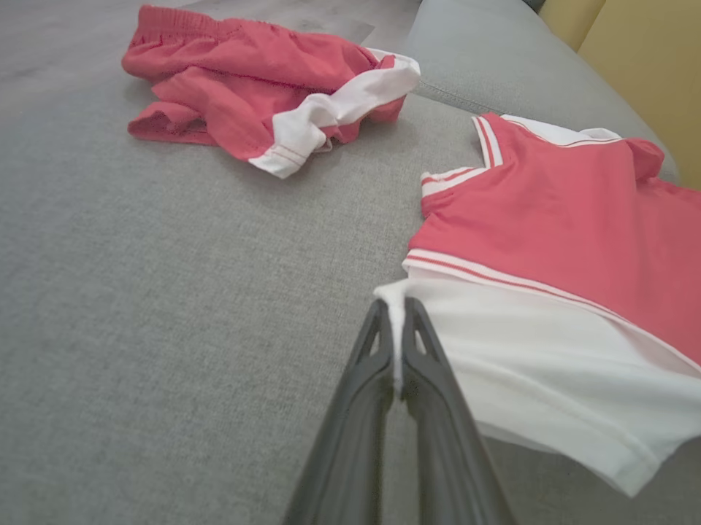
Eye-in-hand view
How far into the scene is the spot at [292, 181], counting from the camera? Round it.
approx. 23cm

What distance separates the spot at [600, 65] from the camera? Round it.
approx. 107cm

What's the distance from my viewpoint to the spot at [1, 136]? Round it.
approx. 24cm

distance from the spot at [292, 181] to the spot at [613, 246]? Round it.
approx. 21cm

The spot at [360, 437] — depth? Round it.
approx. 6cm

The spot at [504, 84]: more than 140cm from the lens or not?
no

